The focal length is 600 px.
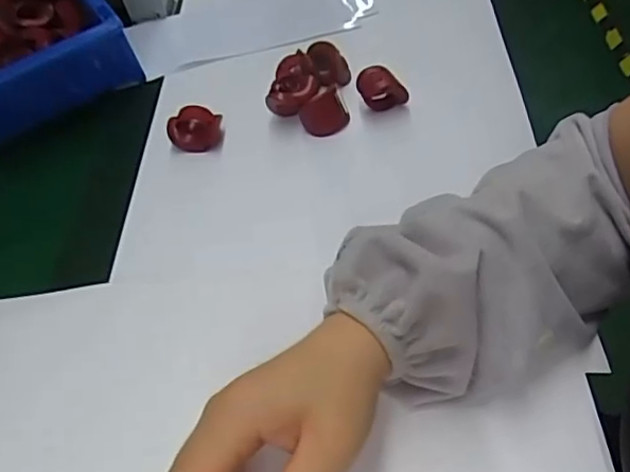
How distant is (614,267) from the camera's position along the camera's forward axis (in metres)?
0.325

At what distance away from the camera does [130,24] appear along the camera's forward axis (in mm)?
632

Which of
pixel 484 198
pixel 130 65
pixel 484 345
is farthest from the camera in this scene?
pixel 130 65

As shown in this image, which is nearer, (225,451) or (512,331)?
(225,451)

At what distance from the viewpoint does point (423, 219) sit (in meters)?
0.332

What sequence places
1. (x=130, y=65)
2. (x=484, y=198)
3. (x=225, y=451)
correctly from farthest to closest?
(x=130, y=65)
(x=484, y=198)
(x=225, y=451)

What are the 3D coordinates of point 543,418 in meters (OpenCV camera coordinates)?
(0.126, 0.101, 0.317)

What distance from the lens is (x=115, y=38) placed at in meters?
0.515

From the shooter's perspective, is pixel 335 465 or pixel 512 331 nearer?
pixel 335 465

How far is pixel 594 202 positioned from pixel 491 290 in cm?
8.3

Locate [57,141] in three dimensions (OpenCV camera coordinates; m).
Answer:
(-0.231, -0.085, 0.583)

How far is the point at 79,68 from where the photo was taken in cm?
52.2

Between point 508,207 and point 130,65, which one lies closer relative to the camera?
point 508,207

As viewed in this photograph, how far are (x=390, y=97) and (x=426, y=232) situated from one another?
7.75 inches

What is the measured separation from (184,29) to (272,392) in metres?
0.488

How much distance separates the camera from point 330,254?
1251 mm

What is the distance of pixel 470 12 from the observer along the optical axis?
1357 mm

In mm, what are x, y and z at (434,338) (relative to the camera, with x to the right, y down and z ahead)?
(59, 51, 290)

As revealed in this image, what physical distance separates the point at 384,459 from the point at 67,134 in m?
0.423

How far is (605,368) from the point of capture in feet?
1.082

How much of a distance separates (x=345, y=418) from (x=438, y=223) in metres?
0.120

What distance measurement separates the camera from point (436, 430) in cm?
32.3

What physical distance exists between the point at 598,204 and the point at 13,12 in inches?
21.06
